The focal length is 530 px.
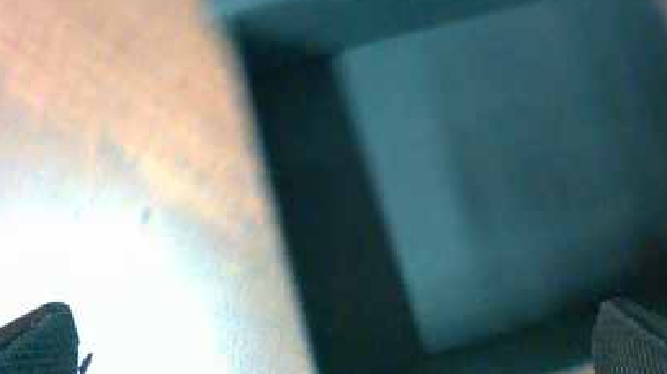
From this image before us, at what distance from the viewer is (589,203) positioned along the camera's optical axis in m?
0.295

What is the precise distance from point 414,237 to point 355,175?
46 mm

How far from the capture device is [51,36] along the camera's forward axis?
297mm

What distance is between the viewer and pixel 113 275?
0.286 m

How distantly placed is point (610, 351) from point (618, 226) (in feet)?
0.754

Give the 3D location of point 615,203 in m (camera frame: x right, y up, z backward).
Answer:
(0.156, -0.009, -0.296)

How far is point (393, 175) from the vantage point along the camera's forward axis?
0.965ft

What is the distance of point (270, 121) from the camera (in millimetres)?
295

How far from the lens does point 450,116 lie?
0.978 ft

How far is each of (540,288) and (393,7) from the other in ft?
0.555

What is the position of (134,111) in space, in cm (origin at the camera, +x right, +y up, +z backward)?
(-11.2, 4.2, -29.4)

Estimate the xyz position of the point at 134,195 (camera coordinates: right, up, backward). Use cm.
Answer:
(-10.9, -0.4, -29.0)

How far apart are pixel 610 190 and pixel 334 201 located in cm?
15.4

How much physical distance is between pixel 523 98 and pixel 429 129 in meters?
0.058

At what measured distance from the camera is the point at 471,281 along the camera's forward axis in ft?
0.951

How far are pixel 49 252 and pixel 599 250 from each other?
29.8 cm

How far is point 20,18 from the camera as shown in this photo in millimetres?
298

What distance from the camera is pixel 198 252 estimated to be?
288 mm
